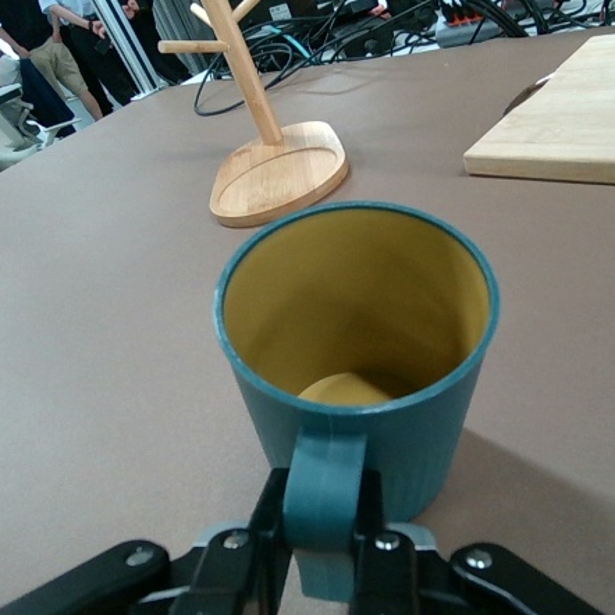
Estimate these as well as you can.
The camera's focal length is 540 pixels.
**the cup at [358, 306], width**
6.7cm

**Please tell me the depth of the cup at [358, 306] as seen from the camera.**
20.6cm

